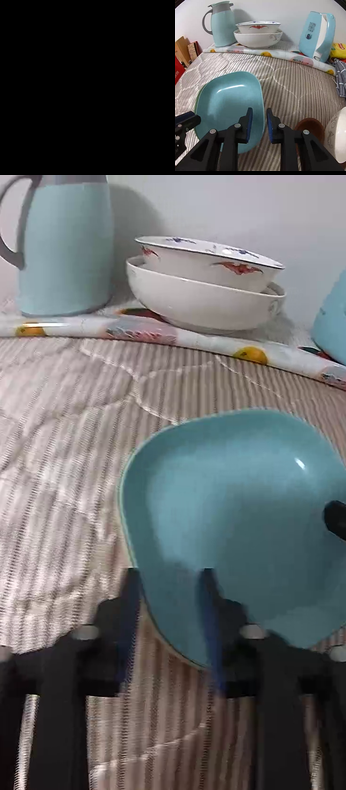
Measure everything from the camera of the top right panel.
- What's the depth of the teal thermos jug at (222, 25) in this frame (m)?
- 0.252m.
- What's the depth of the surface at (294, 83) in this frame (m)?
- 0.202m.
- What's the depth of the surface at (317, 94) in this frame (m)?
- 0.181m.
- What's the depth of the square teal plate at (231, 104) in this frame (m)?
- 0.154m.
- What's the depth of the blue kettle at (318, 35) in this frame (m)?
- 0.181m.
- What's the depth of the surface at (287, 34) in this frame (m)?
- 0.343m.
